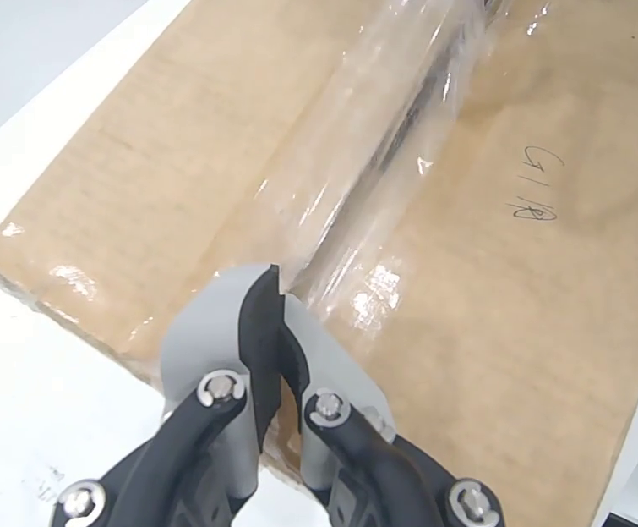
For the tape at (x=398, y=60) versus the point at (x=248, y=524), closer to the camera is the tape at (x=398, y=60).
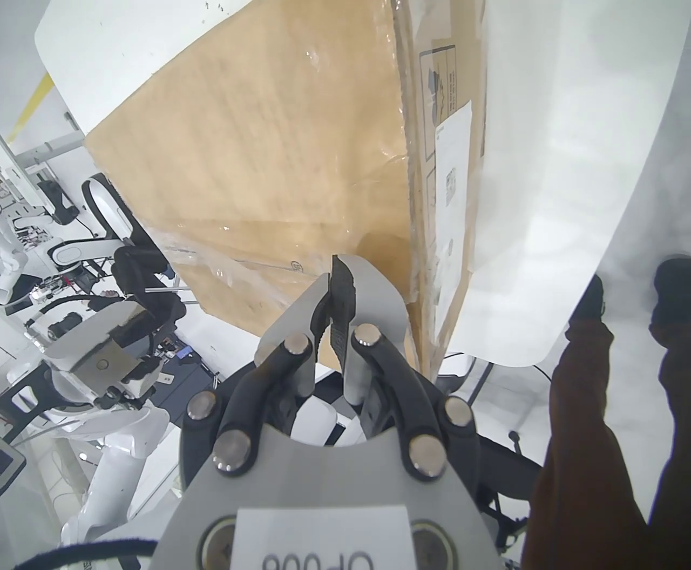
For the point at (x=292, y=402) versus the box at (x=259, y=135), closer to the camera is the point at (x=292, y=402).
